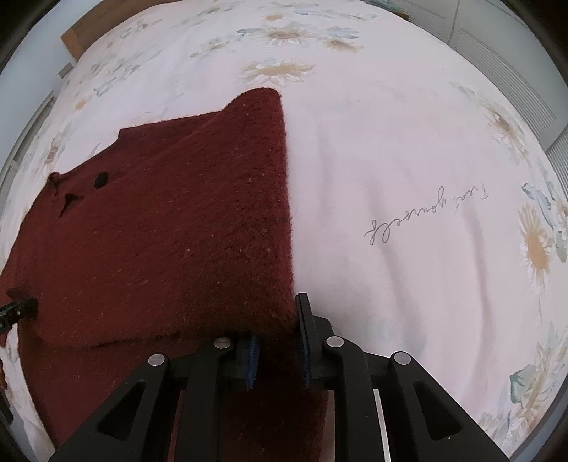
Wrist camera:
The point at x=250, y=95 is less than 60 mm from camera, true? nope
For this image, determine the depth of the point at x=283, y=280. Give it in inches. 4.2 in, roughly.
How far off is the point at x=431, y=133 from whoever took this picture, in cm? Its depth is about 14.8 cm.
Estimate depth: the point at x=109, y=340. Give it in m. 0.113 m or so.
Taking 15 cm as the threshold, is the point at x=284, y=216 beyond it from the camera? nope
